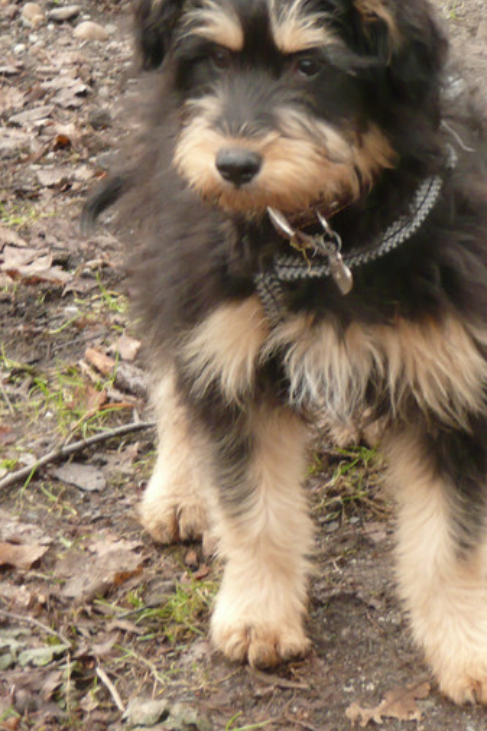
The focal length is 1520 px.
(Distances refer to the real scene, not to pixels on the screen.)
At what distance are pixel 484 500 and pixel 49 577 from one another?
134 centimetres

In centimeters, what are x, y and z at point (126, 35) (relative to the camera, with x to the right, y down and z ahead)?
(-53, -149, 683)

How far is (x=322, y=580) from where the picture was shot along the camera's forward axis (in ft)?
14.7

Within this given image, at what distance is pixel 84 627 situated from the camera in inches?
168

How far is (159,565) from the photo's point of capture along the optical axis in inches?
179

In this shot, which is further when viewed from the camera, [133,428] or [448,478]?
[133,428]

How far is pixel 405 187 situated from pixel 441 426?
2.03 ft

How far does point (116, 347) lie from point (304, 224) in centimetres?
192

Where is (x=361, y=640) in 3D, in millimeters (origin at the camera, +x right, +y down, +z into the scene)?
(327, 756, 4234)

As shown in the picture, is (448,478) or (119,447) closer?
(448,478)

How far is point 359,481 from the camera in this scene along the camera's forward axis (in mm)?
4779

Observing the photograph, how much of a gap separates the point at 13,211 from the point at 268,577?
2415 millimetres

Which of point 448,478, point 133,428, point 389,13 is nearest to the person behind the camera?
point 389,13

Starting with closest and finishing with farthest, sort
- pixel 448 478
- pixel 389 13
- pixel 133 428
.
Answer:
pixel 389 13 < pixel 448 478 < pixel 133 428

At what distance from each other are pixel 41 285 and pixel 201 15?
7.75 ft

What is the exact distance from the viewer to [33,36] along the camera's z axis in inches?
273

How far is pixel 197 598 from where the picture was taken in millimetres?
4349

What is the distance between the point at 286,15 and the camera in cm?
321

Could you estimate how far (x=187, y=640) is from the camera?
426 cm

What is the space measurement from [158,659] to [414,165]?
5.15ft

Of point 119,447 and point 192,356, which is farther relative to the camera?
point 119,447

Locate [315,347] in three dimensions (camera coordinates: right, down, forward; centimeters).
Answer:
(17, -4, 363)

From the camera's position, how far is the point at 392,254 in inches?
139
